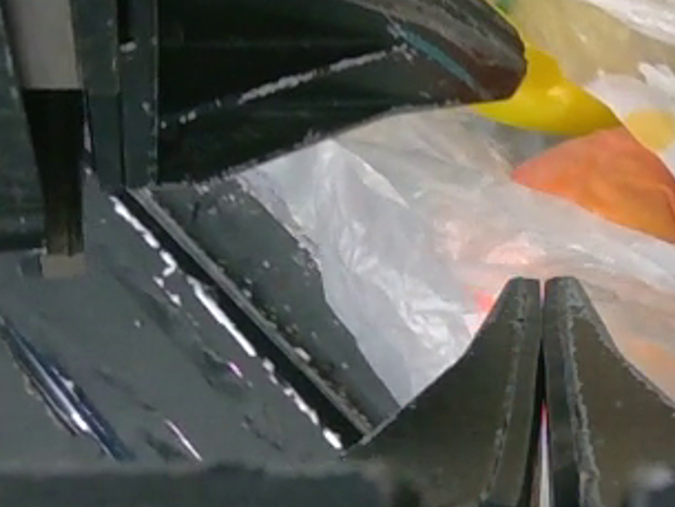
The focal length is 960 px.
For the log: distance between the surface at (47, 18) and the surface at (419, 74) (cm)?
8.4 cm
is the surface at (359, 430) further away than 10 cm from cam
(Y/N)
Y
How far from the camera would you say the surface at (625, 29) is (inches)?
7.4 in
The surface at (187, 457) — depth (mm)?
329 mm
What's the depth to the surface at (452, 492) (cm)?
7.2 cm
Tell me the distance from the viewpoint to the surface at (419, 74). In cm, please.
18.8 cm
